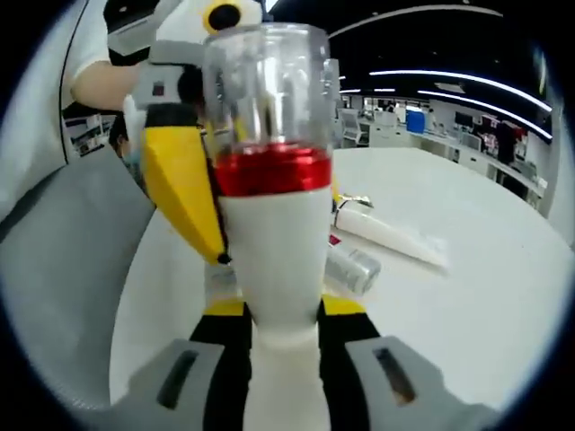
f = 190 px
Input: Which object, the surface at (163, 265) or the surface at (416, 82), has more distance to the camera?
Output: surface at (416, 82)
Input: Compute the depth of the surface at (410, 196) in camera coordinates. In centimeters, please. Roughly is fine. Number only.
Output: 31
Input: distance the surface at (416, 82) and the surface at (361, 284)
In centimeters, please. Roughly is fine. Number only.
Output: 589
